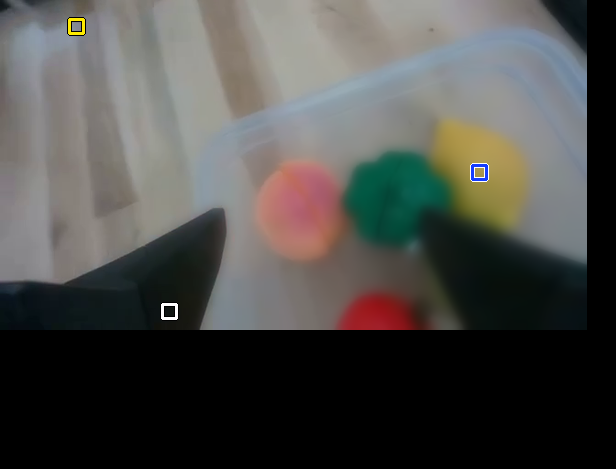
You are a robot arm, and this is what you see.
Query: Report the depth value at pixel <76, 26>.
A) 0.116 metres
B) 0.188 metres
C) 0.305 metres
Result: C) 0.305 metres
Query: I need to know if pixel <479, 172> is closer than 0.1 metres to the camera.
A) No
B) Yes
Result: A) No
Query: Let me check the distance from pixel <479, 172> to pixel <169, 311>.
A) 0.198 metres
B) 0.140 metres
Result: B) 0.140 metres
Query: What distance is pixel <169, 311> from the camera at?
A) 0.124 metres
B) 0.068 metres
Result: B) 0.068 metres
